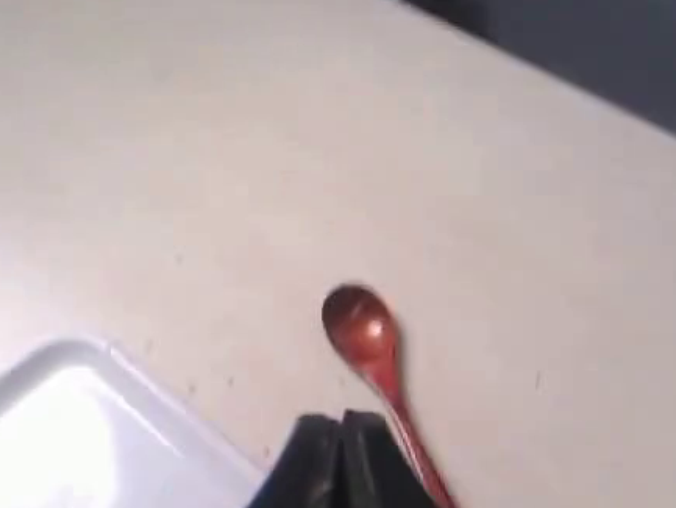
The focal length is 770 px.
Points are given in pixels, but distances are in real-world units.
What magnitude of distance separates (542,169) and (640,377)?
16.2 centimetres

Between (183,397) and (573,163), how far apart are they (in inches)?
11.95

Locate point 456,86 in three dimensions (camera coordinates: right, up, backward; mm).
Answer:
(89, 125, -578)

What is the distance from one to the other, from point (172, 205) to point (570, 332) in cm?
26.2

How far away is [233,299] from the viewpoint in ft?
1.503

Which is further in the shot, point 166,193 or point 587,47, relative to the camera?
point 587,47

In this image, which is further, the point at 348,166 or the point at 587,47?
the point at 587,47

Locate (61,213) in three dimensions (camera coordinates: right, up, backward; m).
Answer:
(-0.178, 0.026, -0.501)

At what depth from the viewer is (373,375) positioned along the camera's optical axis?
0.419 metres

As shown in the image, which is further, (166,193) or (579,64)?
(579,64)

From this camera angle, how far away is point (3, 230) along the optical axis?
1.614 ft

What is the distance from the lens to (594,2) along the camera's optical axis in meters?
0.746

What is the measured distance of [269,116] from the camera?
21.96 inches

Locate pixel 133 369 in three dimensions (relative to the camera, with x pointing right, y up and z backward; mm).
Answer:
(-112, -63, -423)

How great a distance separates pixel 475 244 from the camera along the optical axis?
1.589 feet

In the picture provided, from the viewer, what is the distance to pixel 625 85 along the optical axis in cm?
77.2

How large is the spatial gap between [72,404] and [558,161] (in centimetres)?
34.6

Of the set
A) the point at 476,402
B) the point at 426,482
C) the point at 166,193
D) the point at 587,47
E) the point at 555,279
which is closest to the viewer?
the point at 426,482

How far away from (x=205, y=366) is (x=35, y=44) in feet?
1.088

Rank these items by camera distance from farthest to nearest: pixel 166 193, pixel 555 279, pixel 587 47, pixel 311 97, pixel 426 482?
pixel 587 47, pixel 311 97, pixel 166 193, pixel 555 279, pixel 426 482

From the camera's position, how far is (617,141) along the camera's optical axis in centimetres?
54.1

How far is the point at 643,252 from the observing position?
481mm

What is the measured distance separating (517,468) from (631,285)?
14.3 centimetres
